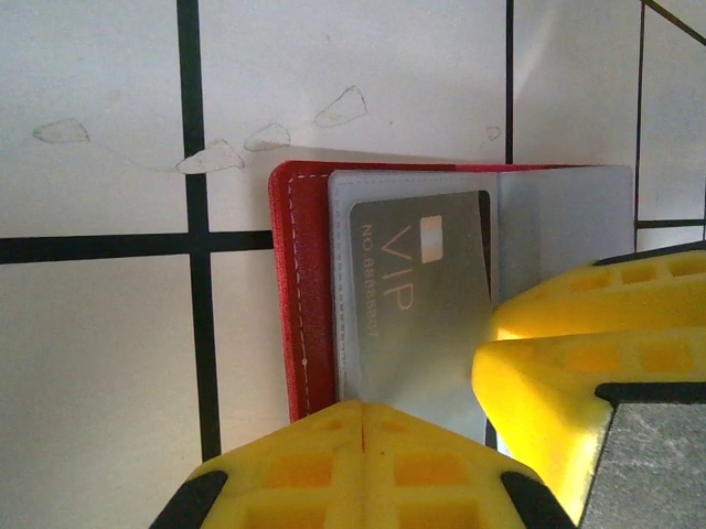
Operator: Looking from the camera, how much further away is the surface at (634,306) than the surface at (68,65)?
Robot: 0.040 m
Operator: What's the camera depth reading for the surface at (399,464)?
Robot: 0.069 m
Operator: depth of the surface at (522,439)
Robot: 0.098 m
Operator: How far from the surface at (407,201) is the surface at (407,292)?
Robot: 0.021 m
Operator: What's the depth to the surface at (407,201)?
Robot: 0.099 m
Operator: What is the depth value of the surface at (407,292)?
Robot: 0.100 m
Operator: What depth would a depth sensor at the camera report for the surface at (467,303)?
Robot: 0.115 m
